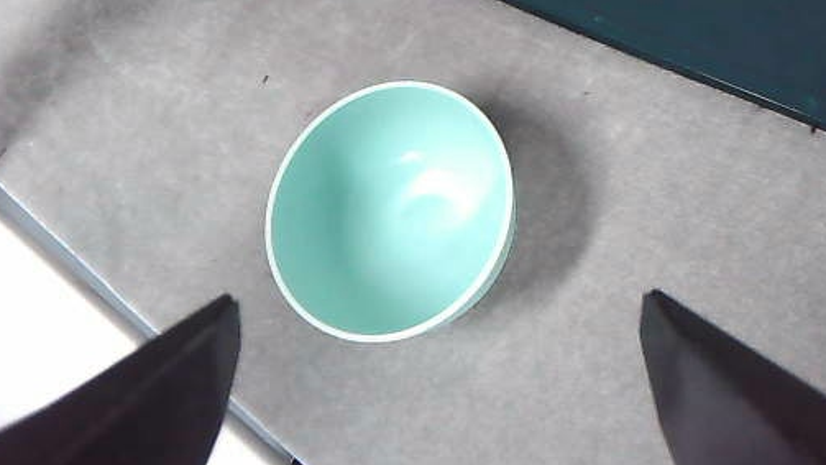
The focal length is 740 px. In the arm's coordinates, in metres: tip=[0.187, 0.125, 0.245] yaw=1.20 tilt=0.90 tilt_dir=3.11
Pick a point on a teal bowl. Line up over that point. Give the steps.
Teal bowl: pixel (391, 194)
Going straight down, the gripper lands at: (646, 436)
Offset right in the image ≈ -0.114 m
Offset up in the image ≈ 0.119 m
Image right, in the arm's axes = (cos(yaw), sin(yaw)) = (cos(1.20), sin(1.20)) = (0.362, 0.932)
Image up, in the arm's axes = (-sin(yaw), cos(yaw)) = (-0.932, 0.362)
Move = offset right · image right + offset up · image up = -0.114 · (0.362, 0.932) + 0.119 · (-0.932, 0.362) = (-0.152, -0.063) m
Goal = tip + move = (0.187, 0.125) + (-0.152, -0.063) = (0.035, 0.062) m
Distance to move = √((-0.152)² + (-0.063)²) = 0.165 m
Already lined up (within 0.02 m)? 0.165 ≥ 0.02, so no
